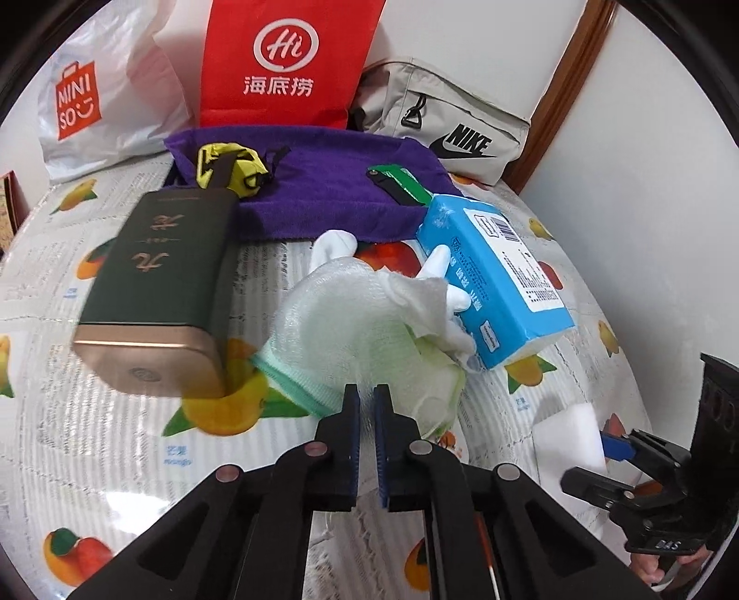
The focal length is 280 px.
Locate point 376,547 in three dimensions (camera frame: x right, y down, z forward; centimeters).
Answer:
(0.7, 12.6, 12.1)

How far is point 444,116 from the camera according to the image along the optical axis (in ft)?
1.159

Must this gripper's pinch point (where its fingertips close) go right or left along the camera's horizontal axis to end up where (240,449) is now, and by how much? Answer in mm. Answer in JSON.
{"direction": "left", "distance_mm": 68}

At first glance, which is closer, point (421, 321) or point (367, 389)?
point (367, 389)

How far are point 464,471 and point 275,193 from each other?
0.283 meters

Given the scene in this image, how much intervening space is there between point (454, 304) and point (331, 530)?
7.07 inches

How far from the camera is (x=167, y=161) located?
26.0 cm

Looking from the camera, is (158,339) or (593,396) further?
(593,396)

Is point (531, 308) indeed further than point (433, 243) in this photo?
No

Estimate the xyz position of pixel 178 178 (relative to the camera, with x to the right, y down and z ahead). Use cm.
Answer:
(-19.1, -14.7, 21.8)

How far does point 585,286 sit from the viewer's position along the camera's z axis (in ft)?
1.292

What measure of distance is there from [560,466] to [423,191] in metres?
0.327

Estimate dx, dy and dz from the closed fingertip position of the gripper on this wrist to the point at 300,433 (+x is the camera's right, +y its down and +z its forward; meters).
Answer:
(-0.036, 0.029, 0.019)

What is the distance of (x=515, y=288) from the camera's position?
0.191 metres

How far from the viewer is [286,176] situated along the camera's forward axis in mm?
284

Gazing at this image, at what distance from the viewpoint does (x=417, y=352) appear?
152 millimetres

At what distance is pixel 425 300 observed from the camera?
155 mm

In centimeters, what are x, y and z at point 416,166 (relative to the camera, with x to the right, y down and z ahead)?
(7.2, -21.5, 35.1)

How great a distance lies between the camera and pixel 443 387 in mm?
155

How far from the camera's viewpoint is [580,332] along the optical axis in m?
0.294

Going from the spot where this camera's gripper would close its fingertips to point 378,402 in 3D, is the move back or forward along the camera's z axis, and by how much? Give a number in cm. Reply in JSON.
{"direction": "back", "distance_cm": 2.7}

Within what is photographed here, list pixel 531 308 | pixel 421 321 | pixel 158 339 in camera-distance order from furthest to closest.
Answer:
pixel 531 308 → pixel 421 321 → pixel 158 339

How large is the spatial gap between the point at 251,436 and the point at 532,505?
0.139m

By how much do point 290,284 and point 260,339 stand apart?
0.053 m

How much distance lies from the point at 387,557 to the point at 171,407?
15.1 cm

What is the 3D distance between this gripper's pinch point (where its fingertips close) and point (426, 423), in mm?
40

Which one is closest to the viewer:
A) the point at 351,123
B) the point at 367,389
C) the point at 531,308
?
the point at 367,389
